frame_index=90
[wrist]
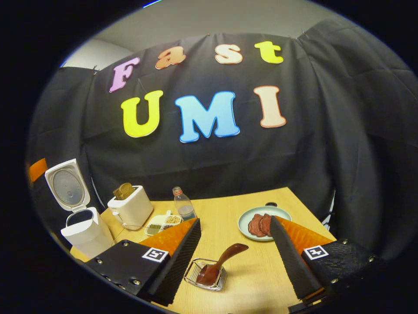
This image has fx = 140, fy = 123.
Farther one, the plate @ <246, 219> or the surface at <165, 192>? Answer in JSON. {"value": "surface at <165, 192>"}
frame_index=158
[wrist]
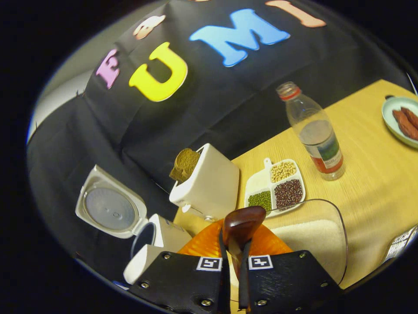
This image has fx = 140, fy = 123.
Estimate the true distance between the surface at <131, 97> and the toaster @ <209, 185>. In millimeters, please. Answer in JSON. {"value_mm": 682}
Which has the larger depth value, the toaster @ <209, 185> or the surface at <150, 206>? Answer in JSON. {"value": "surface at <150, 206>"}
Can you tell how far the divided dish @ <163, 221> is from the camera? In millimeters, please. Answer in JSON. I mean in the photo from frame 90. {"value_mm": 560}
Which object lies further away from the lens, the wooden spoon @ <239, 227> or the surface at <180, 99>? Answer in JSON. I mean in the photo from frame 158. {"value": "surface at <180, 99>"}
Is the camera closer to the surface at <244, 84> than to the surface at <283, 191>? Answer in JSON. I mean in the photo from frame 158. {"value": false}
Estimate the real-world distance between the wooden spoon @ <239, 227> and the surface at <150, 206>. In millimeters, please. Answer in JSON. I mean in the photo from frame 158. {"value_mm": 974}
